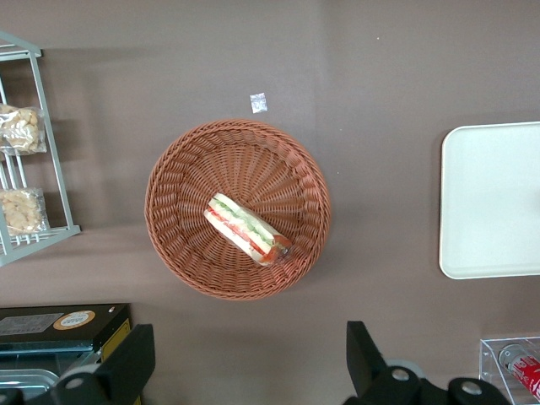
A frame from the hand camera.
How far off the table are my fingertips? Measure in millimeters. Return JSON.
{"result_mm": 410}
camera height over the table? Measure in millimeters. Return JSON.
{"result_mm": 562}
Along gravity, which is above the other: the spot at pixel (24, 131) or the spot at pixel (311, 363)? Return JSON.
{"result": "spot at pixel (24, 131)"}
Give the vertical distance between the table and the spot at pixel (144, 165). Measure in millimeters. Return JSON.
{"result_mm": 0}
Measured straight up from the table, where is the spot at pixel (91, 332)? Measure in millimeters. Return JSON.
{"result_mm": 101}
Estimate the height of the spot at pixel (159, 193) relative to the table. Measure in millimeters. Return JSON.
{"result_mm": 43}
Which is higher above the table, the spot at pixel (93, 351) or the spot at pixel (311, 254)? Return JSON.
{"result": "spot at pixel (93, 351)"}
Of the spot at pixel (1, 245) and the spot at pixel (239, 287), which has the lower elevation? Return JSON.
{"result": "spot at pixel (239, 287)"}
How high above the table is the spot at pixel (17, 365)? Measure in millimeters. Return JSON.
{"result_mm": 132}
